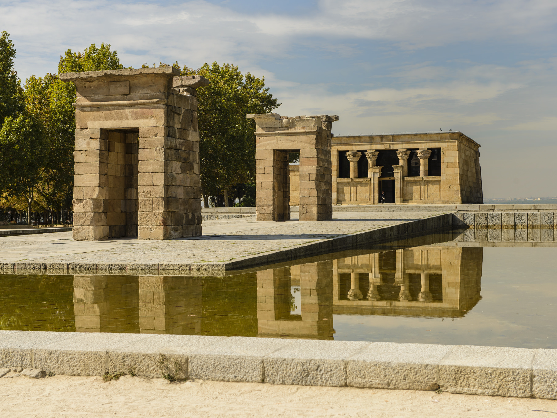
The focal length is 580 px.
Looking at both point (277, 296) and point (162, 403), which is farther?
point (277, 296)

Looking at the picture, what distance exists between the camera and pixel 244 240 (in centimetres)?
1393

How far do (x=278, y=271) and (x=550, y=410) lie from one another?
6.24 metres

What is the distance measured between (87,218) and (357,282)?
8858 mm

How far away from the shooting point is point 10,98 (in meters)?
31.8

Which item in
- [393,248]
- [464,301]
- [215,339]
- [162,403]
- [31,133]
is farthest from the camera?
[31,133]

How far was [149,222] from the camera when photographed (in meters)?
14.4

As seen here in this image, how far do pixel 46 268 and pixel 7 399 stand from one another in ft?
19.5

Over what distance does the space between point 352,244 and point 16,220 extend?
39356mm

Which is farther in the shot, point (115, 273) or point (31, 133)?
point (31, 133)

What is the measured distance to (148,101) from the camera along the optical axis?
1437 centimetres

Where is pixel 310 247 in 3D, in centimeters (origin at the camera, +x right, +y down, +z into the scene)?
(65, 79, 1196)

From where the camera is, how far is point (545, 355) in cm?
357

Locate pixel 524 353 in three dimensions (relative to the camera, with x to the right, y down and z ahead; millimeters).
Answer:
(1532, 899, 3635)

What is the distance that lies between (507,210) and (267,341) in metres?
26.9

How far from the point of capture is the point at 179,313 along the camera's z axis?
5923 millimetres

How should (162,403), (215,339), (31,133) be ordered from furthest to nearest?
(31,133) → (215,339) → (162,403)

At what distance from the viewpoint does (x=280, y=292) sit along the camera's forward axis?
7231 mm

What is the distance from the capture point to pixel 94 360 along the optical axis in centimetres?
386

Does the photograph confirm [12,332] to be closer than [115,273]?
Yes

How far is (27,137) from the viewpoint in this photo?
101 feet

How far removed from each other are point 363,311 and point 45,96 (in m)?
37.6

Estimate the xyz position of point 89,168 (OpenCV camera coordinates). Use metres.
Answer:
(-4.84, -1.03, 14.90)
